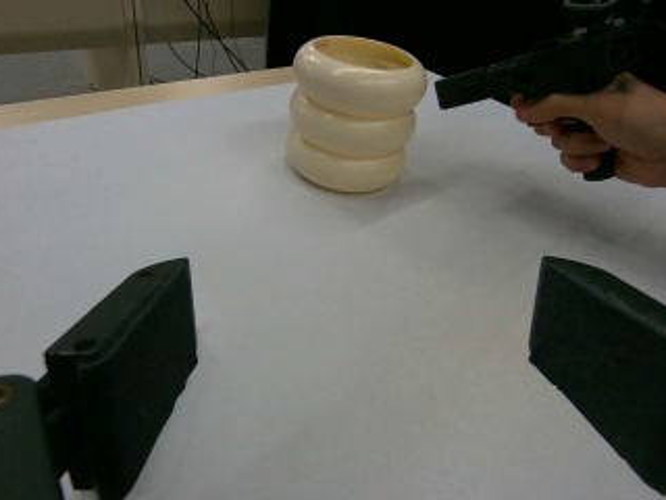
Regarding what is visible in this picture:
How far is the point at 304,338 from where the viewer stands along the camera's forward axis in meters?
0.255

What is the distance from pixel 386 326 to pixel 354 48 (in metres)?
0.238

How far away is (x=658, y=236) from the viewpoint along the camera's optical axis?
40.0 cm

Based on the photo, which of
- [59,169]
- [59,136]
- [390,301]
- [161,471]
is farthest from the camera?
[59,136]

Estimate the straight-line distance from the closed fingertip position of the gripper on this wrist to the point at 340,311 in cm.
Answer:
16.4

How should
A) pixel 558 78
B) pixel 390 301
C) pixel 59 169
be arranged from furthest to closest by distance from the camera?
pixel 59 169
pixel 558 78
pixel 390 301

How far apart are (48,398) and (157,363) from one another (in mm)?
18

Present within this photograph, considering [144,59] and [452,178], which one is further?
[144,59]

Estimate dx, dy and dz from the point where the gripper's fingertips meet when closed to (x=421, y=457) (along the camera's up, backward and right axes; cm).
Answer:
(-8.9, -9.7, 3.3)

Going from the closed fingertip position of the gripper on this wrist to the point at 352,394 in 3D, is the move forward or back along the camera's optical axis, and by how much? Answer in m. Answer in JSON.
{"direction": "forward", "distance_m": 0.118}

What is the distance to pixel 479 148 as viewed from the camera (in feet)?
1.603

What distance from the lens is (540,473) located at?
0.701 feet

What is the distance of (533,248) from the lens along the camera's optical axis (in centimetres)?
35.8

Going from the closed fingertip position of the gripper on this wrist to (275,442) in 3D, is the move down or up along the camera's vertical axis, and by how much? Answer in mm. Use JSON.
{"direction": "down", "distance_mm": 80}

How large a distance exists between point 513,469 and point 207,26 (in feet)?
6.428

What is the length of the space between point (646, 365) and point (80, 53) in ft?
8.658

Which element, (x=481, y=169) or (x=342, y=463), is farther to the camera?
(x=481, y=169)

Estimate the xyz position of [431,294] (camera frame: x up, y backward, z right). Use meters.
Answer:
(-0.030, -0.300, 0.065)

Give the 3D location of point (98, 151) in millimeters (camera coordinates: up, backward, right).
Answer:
(82, -371, -194)

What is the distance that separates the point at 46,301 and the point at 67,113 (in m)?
0.294

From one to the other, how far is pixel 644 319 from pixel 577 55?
0.293m

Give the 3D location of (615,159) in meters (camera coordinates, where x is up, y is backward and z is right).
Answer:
(0.070, -0.348, 0.217)

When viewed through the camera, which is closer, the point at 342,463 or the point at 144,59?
the point at 342,463

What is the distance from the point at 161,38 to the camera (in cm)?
173.2

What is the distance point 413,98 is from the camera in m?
0.341

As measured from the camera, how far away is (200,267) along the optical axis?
0.937 ft

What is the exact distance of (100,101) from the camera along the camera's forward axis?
49.0 centimetres
